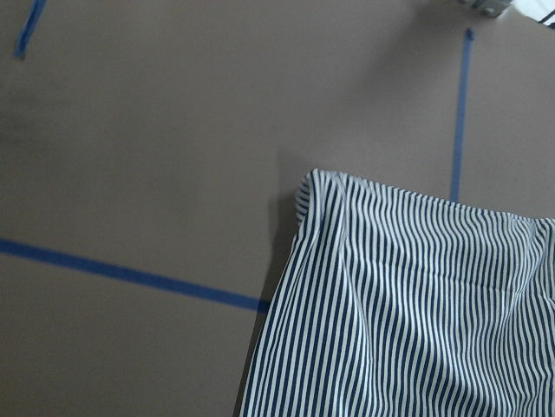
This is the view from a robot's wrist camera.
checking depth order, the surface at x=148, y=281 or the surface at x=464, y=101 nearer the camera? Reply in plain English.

That's the surface at x=148, y=281.

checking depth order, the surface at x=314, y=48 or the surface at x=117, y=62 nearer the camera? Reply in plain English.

That's the surface at x=117, y=62.

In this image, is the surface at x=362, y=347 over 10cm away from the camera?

Yes.

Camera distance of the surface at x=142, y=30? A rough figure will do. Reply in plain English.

Approximately 34cm.

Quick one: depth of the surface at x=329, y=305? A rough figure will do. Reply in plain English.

Looks like 32cm.

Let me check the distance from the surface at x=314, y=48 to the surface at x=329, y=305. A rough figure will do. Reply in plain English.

Straight line: 24cm.

